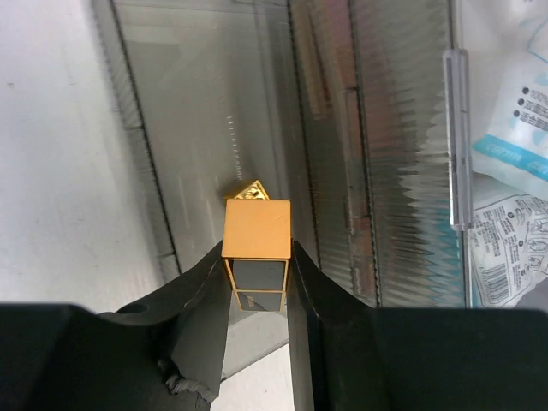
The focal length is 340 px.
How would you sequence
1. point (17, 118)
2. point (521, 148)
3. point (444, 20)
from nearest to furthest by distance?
point (444, 20), point (521, 148), point (17, 118)

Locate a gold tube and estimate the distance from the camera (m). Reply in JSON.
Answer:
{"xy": [250, 189], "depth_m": 0.238}

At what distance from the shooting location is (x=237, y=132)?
253mm

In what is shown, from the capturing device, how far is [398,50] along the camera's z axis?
0.149m

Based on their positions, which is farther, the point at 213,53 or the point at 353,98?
the point at 213,53

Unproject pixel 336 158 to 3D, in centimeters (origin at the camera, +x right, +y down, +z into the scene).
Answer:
(3.7, -3.1, 20.0)

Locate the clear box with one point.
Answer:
(377, 170)

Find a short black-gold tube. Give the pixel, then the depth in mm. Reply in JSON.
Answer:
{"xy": [257, 229], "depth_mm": 115}

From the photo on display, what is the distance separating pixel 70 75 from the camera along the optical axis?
19.5 centimetres

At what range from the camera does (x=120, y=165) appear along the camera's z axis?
0.212 meters

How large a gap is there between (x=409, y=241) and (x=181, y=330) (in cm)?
13.3

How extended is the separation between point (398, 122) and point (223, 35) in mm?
153

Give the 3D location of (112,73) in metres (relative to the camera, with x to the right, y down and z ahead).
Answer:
(-0.100, -0.085, 0.206)

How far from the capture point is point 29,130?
18.6 centimetres

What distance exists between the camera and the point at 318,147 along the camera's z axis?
8.40 inches

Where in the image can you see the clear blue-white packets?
(514, 128)

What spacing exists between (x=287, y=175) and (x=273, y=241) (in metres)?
0.169

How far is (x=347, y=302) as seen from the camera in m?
0.081

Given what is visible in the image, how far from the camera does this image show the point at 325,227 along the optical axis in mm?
226

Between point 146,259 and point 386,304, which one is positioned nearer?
point 386,304
